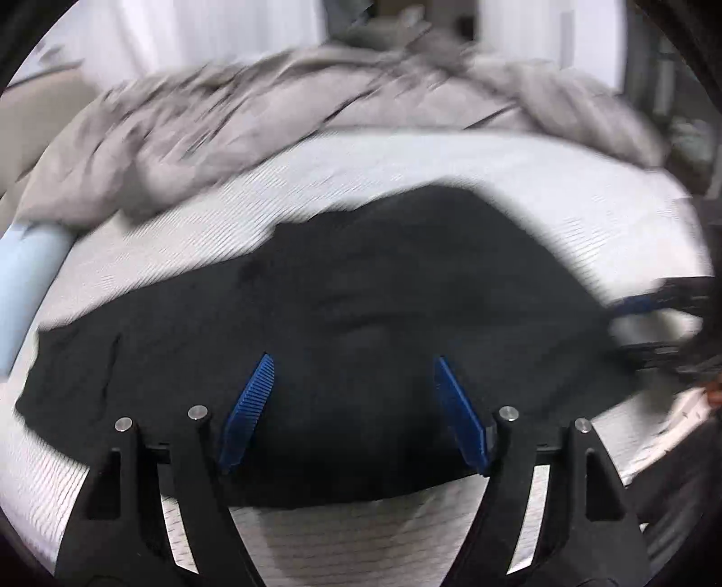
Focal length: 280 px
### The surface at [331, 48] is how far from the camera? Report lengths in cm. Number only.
56.9

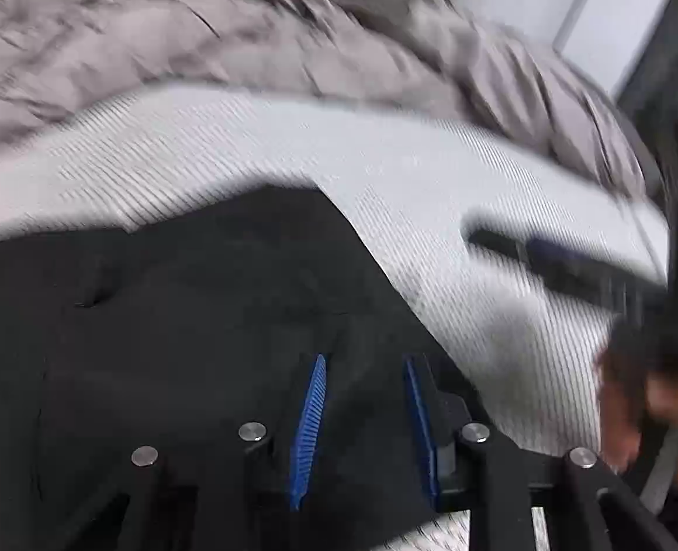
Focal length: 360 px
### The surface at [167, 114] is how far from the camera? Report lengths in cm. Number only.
46.1

